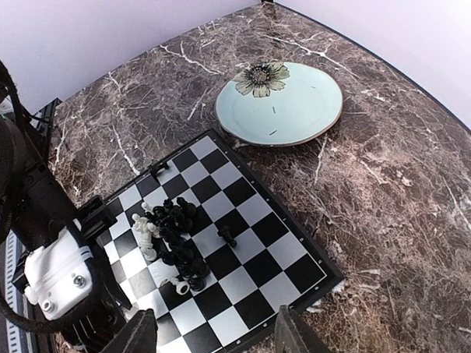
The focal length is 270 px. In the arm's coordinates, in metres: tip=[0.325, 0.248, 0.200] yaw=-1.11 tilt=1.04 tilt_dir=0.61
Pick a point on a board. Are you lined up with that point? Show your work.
Board: at (276, 266)
Spot straight below the gripper: (258, 333)
Error right in the picture ≈ 0.022 m
Error up in the picture ≈ 0.068 m
Picture right, in the arm's axes = (cos(yaw), sin(yaw)) = (cos(-1.11), sin(-1.11)) = (0.445, -0.896)
Picture up, in the arm's axes = (-sin(yaw), cos(yaw)) = (0.896, 0.445)
Move = error right * picture right + error up * picture up = 0.022 * (0.445, -0.896) + 0.068 * (0.896, 0.445) = (0.071, 0.011) m
Target = tip + move = (0.325, 0.248) + (0.071, 0.011) = (0.396, 0.259) m
Distance to move = sqrt(0.071^2 + 0.011^2) = 0.072 m
Lined up (within 0.02 m)? 0.072 >= 0.02, so no
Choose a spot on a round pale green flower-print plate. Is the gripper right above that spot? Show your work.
Round pale green flower-print plate: at (278, 104)
Spot straight below the gripper: (258, 333)
Error right in the picture ≈ 0.056 m
Error up in the picture ≈ 0.318 m
Picture right, in the arm's axes = (cos(yaw), sin(yaw)) = (cos(-1.11), sin(-1.11)) = (0.445, -0.896)
Picture up, in the arm's axes = (-sin(yaw), cos(yaw)) = (0.896, 0.445)
Move = error right * picture right + error up * picture up = 0.056 * (0.445, -0.896) + 0.318 * (0.896, 0.445) = (0.310, 0.091) m
Target = tip + move = (0.325, 0.248) + (0.310, 0.091) = (0.635, 0.339) m
Distance to move = sqrt(0.310^2 + 0.091^2) = 0.323 m
Lined up (within 0.02 m)? 0.323 >= 0.02, so no
